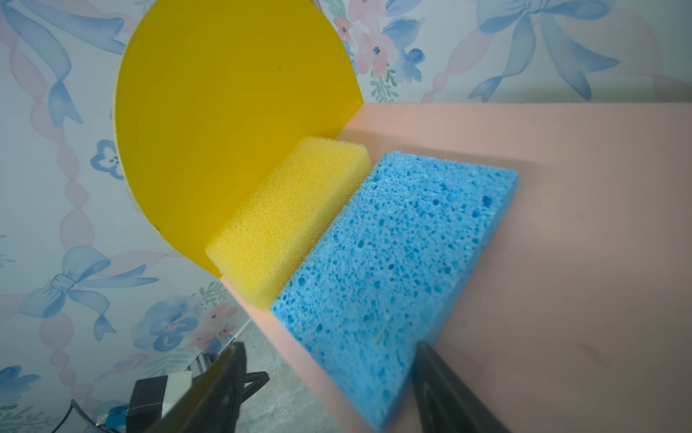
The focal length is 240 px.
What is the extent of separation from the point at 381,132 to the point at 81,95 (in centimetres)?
45.3

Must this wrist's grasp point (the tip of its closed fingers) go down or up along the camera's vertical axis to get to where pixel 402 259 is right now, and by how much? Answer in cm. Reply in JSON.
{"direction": "up", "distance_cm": 3.1}

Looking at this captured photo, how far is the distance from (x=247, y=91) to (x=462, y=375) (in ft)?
0.601

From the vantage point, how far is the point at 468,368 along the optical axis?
9.5cm

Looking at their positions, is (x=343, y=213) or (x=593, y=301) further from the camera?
(x=343, y=213)

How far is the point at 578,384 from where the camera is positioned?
8.0 centimetres

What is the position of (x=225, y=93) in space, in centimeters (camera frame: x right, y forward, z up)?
(-6.4, 15.1, 7.2)

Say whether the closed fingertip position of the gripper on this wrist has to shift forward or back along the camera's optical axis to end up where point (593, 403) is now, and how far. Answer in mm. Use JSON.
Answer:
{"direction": "back", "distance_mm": 17}

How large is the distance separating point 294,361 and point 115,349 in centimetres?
63.3

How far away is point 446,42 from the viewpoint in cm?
39.9

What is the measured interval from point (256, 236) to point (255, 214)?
0.059ft

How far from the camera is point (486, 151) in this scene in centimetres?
14.5

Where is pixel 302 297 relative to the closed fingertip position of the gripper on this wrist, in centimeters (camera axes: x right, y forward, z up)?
(-1.2, 3.3, 1.1)

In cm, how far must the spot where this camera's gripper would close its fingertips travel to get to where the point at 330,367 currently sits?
1.2

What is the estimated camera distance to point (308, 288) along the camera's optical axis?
0.423ft

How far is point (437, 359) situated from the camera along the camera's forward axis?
82mm

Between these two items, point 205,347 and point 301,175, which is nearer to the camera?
point 301,175

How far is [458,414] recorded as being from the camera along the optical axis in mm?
67

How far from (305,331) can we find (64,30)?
501 mm

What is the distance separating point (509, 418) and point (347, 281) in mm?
74

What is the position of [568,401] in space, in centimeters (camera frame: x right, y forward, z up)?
(7.9, 7.9, -5.7)

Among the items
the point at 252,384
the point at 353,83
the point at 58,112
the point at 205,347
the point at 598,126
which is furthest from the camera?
the point at 205,347

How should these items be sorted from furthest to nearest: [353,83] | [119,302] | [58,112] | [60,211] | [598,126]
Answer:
[119,302] → [60,211] → [58,112] → [353,83] → [598,126]

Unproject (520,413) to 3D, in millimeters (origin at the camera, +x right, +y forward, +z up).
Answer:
(66, 82, -63)

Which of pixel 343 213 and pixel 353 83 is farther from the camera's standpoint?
pixel 353 83

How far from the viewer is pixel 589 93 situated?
0.319 metres

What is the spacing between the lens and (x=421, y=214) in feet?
0.411
